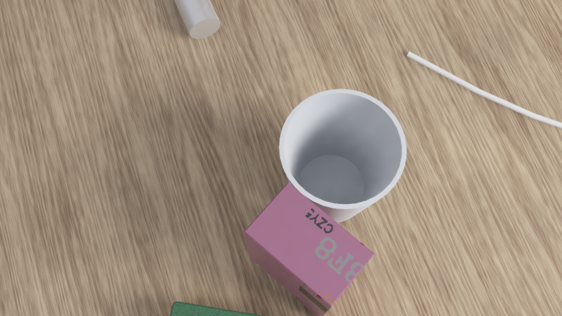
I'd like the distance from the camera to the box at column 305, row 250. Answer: 36.4 centimeters.
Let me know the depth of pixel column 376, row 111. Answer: 40.1 centimeters.
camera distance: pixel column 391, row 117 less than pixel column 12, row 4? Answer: Yes.
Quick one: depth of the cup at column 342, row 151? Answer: 46.9 centimeters.
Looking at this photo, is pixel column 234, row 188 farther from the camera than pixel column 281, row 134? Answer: Yes.
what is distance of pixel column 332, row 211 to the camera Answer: 39.2 centimeters.
